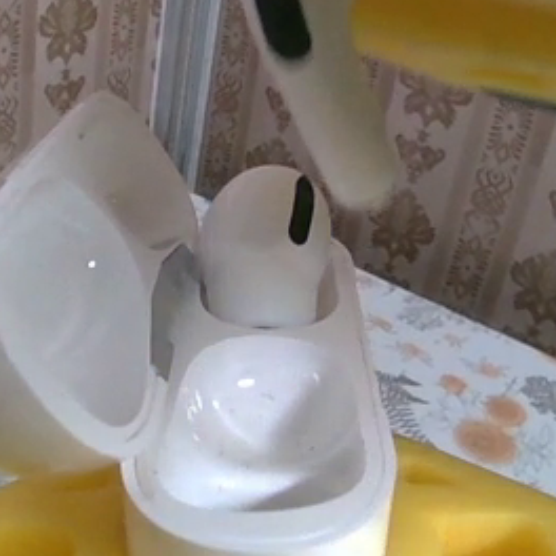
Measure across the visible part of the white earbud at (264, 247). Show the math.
Physical size: about 1.4 cm
Opposite edges: (199, 247), (329, 247)
Size in pixels = 329 - 199 = 130 px
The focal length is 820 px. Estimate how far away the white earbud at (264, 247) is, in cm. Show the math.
Depth = focal length * physical size / size in pixels = 820 * 1.4 / 130 = 8.8 cm
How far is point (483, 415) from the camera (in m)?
0.558
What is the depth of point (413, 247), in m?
0.757
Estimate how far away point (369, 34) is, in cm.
7.1
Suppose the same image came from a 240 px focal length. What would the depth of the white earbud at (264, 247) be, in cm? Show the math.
Depth = focal length * physical size / size in pixels = 240 * 1.4 / 130 = 2.6 cm
